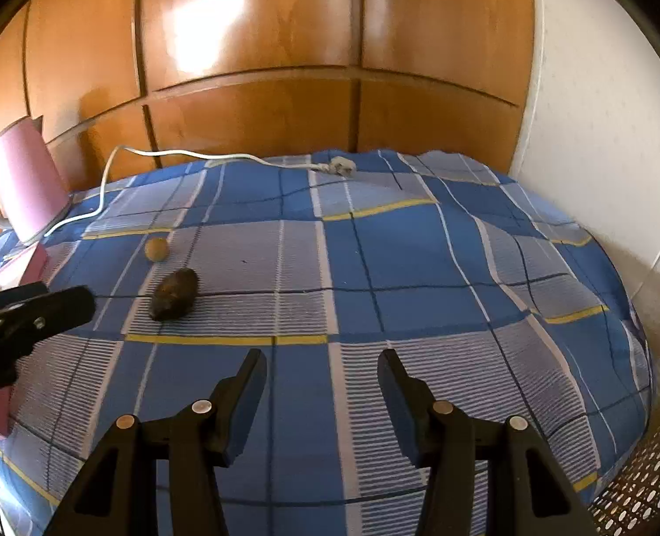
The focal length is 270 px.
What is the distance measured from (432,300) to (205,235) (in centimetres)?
23.6

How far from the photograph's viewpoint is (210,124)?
403 millimetres

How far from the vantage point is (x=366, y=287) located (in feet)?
0.719

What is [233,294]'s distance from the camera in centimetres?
21.0

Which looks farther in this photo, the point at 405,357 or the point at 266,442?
the point at 405,357

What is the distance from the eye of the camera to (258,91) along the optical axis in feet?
1.246

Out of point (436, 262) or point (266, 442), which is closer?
point (266, 442)

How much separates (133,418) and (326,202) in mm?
281

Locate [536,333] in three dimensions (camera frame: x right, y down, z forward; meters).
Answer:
(0.168, 0.050, 0.168)

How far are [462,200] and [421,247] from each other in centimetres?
15.7

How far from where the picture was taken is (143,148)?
0.401 metres

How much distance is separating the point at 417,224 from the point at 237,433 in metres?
0.253

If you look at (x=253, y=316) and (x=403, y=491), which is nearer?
(x=403, y=491)

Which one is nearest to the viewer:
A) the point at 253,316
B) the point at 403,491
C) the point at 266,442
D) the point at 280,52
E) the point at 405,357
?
the point at 403,491

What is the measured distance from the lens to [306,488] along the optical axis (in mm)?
103

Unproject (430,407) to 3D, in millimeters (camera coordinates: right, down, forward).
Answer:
(32, 43, 72)

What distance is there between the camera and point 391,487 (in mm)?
102

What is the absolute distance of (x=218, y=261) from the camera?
23.9 cm

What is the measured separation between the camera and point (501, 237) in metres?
0.240

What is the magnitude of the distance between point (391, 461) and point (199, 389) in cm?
12.3

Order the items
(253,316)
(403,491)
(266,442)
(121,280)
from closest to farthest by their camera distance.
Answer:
(403,491)
(266,442)
(253,316)
(121,280)

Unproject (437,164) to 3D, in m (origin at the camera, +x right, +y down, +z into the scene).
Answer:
(0.199, -0.192, 0.446)

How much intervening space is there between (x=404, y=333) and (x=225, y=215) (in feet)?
0.773
